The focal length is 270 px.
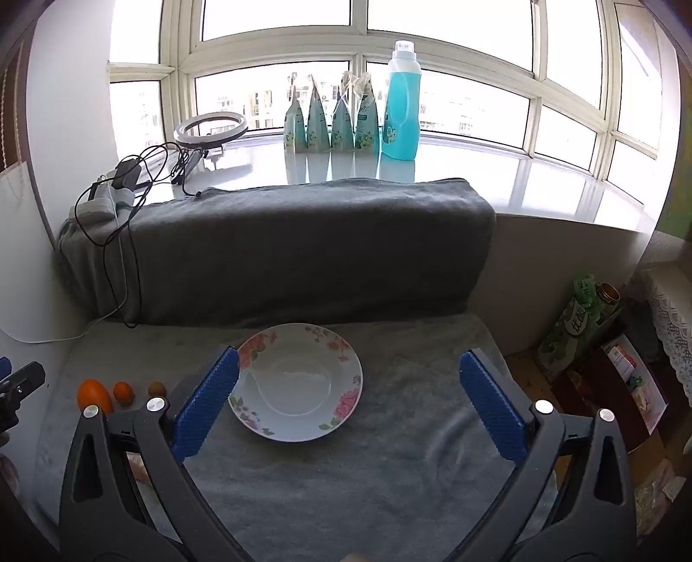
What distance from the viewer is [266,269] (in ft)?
1.247

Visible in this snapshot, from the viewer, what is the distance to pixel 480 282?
45.8 centimetres

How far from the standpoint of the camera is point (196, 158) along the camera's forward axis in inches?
21.46

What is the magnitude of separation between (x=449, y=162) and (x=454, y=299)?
39.1 cm

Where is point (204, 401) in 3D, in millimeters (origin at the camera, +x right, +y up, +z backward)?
(-49, -45, -74)

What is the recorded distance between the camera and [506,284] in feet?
1.549

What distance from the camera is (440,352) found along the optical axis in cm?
38.0

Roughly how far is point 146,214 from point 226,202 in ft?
0.496

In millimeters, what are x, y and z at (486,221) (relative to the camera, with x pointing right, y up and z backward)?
(209, 77, -357)

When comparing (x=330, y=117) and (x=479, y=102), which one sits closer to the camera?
(x=330, y=117)

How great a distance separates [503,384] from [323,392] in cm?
29.2

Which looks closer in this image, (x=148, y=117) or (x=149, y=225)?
(x=149, y=225)

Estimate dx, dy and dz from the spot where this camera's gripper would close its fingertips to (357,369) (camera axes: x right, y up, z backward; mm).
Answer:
(12, -89, -201)

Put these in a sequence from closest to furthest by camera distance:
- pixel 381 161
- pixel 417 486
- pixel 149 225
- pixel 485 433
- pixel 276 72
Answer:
pixel 417 486 → pixel 485 433 → pixel 149 225 → pixel 381 161 → pixel 276 72

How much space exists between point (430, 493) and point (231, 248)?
1.340 feet

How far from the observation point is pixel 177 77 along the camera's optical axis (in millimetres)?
669

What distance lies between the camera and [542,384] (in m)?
0.557

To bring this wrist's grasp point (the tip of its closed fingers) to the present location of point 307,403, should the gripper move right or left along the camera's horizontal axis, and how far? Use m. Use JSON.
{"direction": "left", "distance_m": 0.053}

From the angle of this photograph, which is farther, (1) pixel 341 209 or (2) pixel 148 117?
(2) pixel 148 117

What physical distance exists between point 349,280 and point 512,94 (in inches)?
49.99

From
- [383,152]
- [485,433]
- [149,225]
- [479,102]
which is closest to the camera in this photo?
[485,433]

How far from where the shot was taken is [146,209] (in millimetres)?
349

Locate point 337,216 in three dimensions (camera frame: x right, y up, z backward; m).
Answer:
(-0.014, 0.074, -0.343)

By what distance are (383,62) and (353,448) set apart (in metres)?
1.163

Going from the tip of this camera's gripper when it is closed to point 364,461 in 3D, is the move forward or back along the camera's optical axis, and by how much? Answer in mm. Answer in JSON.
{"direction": "forward", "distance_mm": 124}

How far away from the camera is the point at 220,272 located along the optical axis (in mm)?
373

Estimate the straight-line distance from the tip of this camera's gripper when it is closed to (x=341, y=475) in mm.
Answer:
223
